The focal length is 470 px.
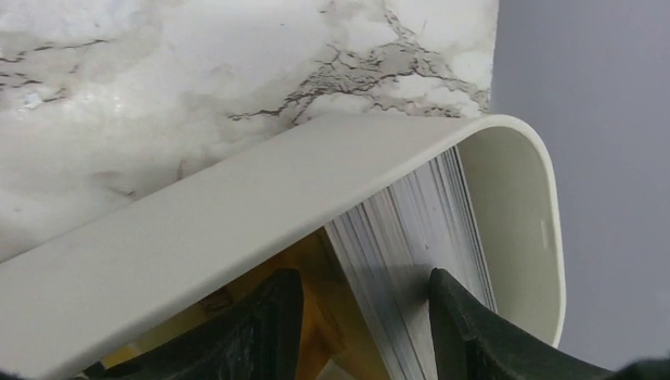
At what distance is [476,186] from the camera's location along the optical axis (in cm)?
15.3

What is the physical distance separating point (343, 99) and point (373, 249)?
0.239 feet

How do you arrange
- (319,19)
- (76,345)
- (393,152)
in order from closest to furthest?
(76,345)
(393,152)
(319,19)

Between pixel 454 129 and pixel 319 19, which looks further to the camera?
pixel 319 19

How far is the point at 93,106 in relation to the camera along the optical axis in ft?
0.464

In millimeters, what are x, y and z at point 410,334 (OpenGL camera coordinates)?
(25, -47, -150)

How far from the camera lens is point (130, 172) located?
5.86 inches

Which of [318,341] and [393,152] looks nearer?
[393,152]

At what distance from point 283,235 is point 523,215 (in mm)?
83

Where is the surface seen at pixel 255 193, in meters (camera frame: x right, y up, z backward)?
(-0.021, -0.001, -0.127)

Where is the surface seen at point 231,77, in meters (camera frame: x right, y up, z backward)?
(-0.034, 0.037, -0.161)

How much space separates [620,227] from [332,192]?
0.615 feet

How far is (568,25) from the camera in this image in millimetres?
224

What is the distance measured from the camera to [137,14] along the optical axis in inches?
5.66

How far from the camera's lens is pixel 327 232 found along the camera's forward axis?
0.128 metres

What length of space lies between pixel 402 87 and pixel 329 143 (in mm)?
69

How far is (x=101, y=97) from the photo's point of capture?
142 mm

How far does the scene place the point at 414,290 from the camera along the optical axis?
147 mm

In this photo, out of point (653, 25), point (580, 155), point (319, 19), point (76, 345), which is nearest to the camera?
point (76, 345)

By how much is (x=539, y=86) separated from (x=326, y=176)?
0.554 ft

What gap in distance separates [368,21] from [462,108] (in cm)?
6.6

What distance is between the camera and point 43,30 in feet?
0.435

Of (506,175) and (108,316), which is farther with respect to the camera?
(506,175)
